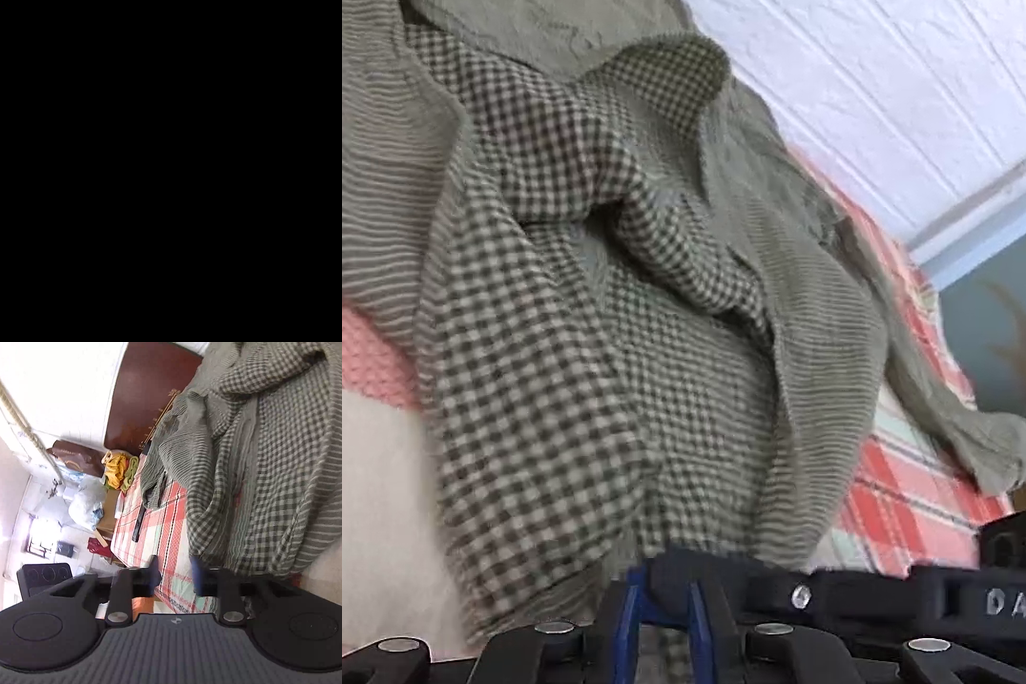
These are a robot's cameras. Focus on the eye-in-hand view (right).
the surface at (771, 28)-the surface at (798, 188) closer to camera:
the surface at (798, 188)
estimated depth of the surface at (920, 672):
8.1 centimeters
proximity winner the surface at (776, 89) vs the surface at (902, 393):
the surface at (902, 393)
